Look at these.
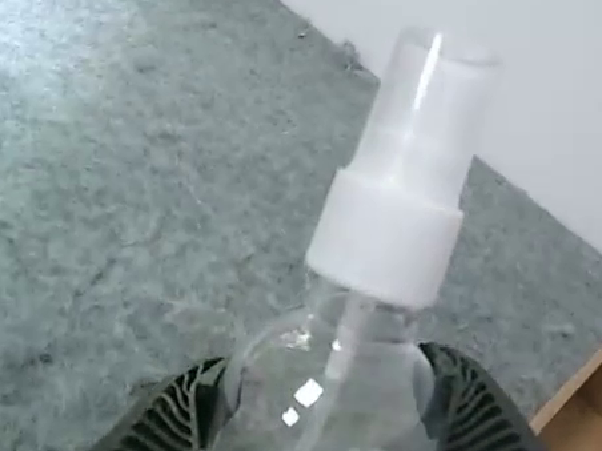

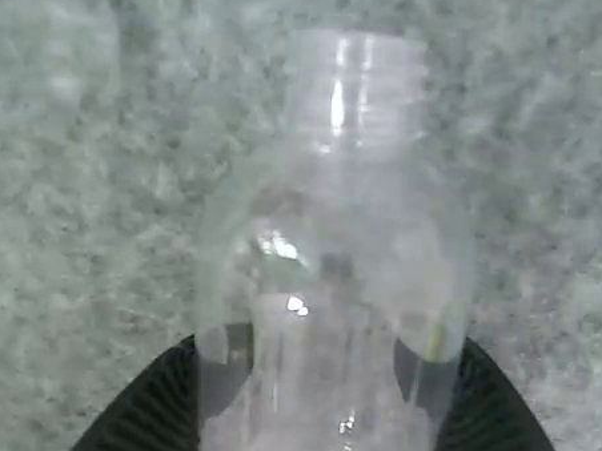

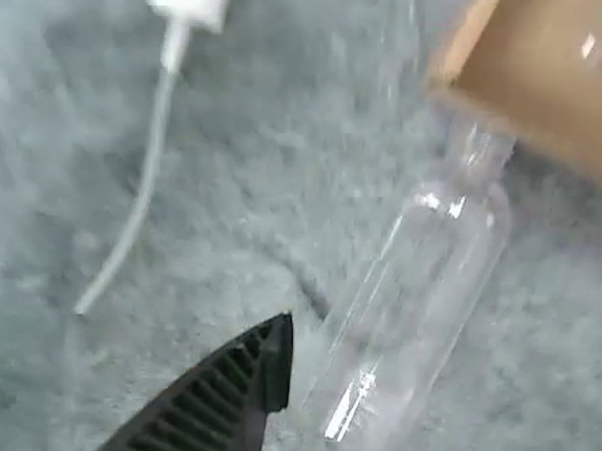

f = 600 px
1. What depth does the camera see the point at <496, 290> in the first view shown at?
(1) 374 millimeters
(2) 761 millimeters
(1) 374 millimeters
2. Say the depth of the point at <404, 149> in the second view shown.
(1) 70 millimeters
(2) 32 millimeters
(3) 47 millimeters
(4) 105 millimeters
(4) 105 millimeters
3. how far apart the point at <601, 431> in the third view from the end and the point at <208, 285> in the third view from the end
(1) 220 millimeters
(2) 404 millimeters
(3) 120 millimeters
(1) 220 millimeters
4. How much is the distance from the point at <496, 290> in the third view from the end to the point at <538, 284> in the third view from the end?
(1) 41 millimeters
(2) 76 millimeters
(1) 41 millimeters
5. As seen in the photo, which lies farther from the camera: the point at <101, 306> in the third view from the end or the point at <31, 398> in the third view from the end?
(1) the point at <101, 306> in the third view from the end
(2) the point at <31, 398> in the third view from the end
(1) the point at <101, 306> in the third view from the end
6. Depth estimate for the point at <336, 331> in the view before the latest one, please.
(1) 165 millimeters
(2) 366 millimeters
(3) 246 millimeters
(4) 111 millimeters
(4) 111 millimeters
